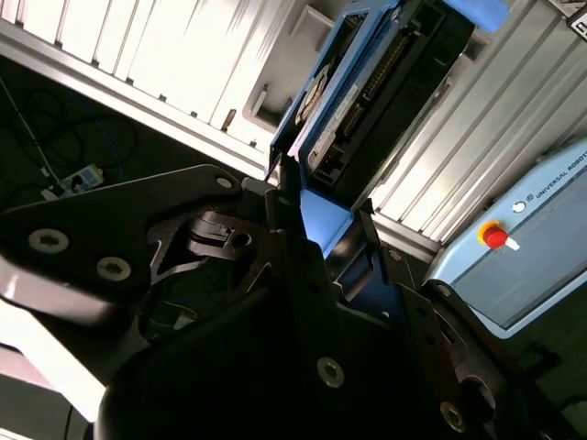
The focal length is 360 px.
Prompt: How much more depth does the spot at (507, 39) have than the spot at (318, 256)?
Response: Looks like 32.6 cm.

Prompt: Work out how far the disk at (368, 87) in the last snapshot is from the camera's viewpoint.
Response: It's about 12.3 cm away.

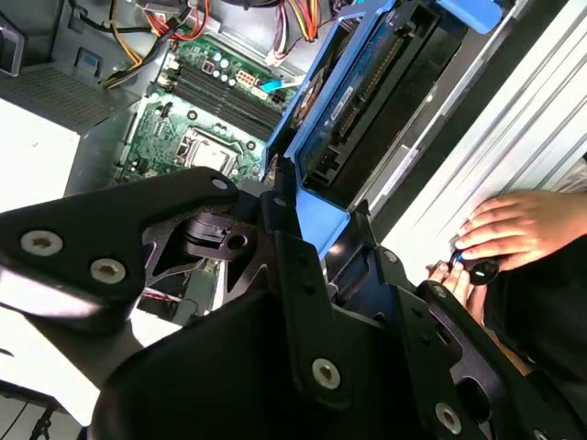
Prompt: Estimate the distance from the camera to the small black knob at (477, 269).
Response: The depth is 50.4 cm.

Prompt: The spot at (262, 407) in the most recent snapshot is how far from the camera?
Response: The depth is 6.2 cm.

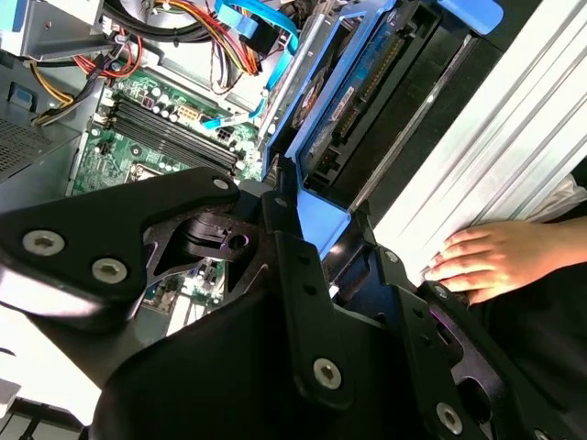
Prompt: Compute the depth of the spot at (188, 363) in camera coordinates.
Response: That's 6.2 cm.

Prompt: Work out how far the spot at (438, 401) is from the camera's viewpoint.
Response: About 7.1 cm.

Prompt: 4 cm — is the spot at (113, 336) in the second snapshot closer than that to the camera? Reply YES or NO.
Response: NO.

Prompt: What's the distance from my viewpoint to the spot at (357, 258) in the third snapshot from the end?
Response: 12.9 cm, roughly.

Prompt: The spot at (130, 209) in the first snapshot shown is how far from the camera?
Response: The spot at (130, 209) in the first snapshot shown sits about 8.2 cm away.

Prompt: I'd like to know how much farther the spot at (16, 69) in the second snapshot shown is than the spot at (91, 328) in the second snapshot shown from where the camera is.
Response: The spot at (16, 69) in the second snapshot shown is farther by 19.2 cm.

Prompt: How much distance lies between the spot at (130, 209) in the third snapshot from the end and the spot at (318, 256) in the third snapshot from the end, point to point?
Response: 4.7 cm

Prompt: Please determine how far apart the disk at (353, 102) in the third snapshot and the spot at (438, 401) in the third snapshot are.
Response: My estimate is 10.6 cm.

